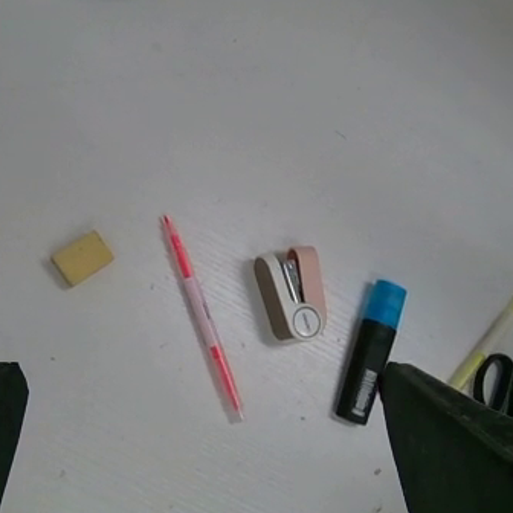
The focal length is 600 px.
A horizontal scan of the image sees the blue-capped marker at x=382, y=312 before the black-handled scissors at x=512, y=377. At which edge, left or right, does the scan finish?
1. right 2. left
-> 1
Nudging the black-handled scissors at x=512, y=377 sideways with fingers on its right side in the camera's view: toward the gripper or away from the gripper?
1. away from the gripper 2. toward the gripper
-> 2
From the camera's perspective, should a hand pushing the blue-capped marker at x=382, y=312 sideways toward the gripper start on its left or right side?
1. right 2. left
-> 1
Would panning the wrist camera slightly right bring the tan eraser at x=84, y=255 nearer the image centre?
1. no 2. yes
-> 1
